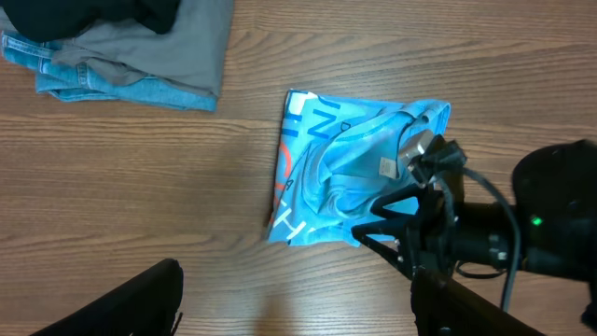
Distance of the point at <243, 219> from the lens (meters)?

0.43 m

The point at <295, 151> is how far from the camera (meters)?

0.38 m

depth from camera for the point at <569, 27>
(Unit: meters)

0.45 m

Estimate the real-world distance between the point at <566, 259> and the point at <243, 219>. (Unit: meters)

0.34 m

